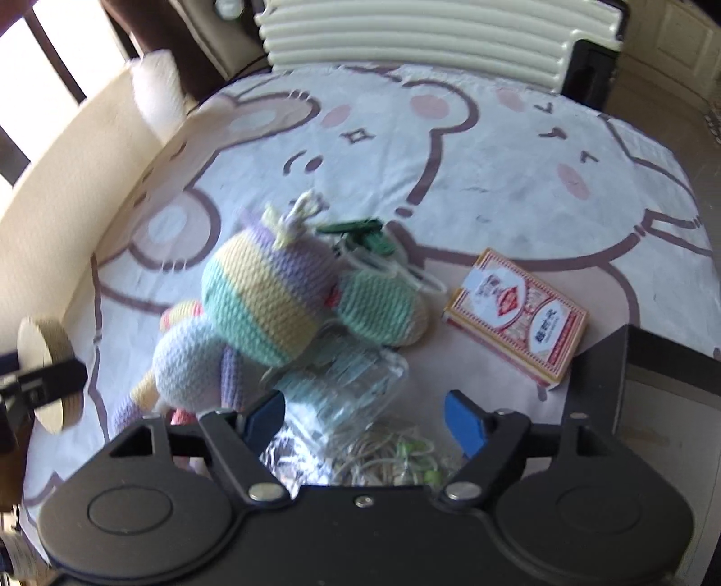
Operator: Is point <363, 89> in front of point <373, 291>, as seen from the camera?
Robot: no
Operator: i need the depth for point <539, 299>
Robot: Looks like 0.200 m.
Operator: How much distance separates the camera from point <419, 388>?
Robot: Around 0.204 m.
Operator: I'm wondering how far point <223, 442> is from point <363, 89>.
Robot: roughly 0.402 m
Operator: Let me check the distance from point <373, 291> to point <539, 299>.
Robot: Roughly 0.109 m in a straight line.
